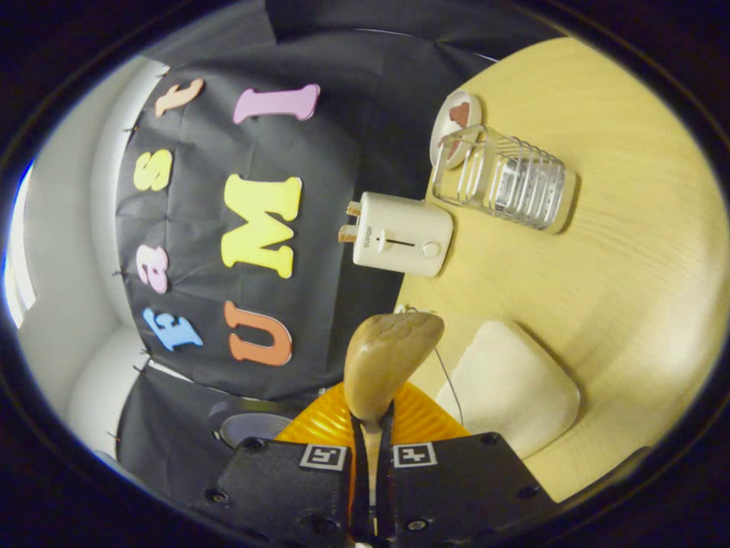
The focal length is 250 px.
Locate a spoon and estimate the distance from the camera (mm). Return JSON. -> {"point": [386, 358], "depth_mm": 87}
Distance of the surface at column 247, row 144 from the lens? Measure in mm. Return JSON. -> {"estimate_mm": 652}
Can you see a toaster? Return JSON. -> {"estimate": true}
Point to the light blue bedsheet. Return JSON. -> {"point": null}
